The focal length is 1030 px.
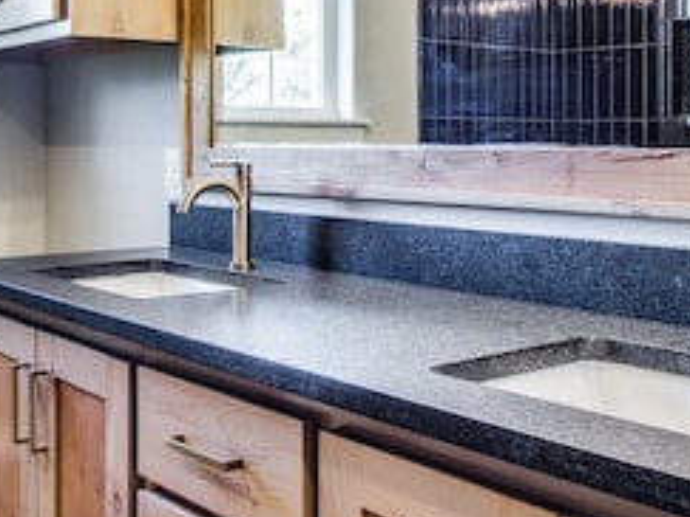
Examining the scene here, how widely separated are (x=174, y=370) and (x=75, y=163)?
1563 millimetres

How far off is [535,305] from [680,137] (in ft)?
1.06

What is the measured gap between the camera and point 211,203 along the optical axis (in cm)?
227

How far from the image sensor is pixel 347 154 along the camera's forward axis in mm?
1981

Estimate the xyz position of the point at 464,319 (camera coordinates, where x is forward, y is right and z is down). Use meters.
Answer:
(1.45, 0.16, 0.08)

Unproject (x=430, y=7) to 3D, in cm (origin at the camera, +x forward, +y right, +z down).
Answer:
(181, 15, -45)

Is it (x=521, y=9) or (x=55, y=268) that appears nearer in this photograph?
(x=521, y=9)

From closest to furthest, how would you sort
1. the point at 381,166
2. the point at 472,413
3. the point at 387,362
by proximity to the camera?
the point at 472,413
the point at 387,362
the point at 381,166

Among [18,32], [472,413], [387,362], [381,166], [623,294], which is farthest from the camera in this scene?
[18,32]

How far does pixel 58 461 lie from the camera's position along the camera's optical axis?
166cm

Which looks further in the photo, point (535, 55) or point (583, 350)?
point (535, 55)

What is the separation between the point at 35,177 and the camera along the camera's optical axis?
2894 millimetres

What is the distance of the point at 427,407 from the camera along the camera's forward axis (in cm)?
98

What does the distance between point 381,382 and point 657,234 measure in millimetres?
606

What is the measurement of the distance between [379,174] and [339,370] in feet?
2.75

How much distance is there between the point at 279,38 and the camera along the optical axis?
2095mm

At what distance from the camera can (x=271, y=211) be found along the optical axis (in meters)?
2.13

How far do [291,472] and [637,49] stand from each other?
0.79m

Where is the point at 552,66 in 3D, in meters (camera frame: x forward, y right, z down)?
(1.61, 0.32, -0.30)

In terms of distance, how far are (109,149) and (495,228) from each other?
129 centimetres

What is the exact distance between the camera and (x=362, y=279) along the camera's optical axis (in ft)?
6.13

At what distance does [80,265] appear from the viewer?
2.01 metres

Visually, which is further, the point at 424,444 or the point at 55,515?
the point at 55,515
